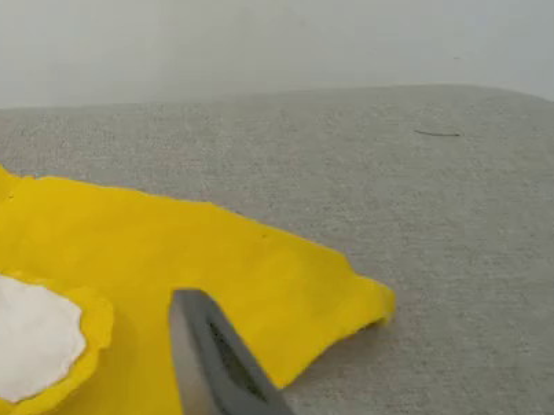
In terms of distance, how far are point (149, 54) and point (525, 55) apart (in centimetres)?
27.6

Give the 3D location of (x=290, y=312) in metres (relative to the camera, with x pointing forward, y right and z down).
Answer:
(0.230, 0.004, 0.034)

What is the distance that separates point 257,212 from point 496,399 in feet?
0.366

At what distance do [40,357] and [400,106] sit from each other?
0.942ft

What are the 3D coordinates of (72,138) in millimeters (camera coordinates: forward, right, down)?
(344, -104, -37)

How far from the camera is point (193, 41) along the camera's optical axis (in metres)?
0.509

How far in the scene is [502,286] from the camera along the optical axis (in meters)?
0.284

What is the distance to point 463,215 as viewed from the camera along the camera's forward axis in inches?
12.69

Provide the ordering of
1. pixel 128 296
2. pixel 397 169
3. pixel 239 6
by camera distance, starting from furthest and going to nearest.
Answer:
pixel 239 6, pixel 397 169, pixel 128 296

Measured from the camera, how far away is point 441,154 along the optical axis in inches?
14.56

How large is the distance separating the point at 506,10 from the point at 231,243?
1.250ft

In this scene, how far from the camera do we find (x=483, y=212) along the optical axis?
0.327 meters

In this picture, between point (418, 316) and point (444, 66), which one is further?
point (444, 66)

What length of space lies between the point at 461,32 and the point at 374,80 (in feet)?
0.213

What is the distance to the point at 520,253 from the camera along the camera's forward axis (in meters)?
0.303

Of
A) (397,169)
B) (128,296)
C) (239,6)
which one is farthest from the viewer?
(239,6)

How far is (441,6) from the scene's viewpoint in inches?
21.26

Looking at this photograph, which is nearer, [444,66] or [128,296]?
[128,296]

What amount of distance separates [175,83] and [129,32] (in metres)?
0.054

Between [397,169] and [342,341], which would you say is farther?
[397,169]

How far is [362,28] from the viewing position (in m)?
0.535

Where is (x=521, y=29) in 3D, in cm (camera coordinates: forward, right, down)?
(56.5, 16.6, -12.7)

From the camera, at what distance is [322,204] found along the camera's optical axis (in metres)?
0.313
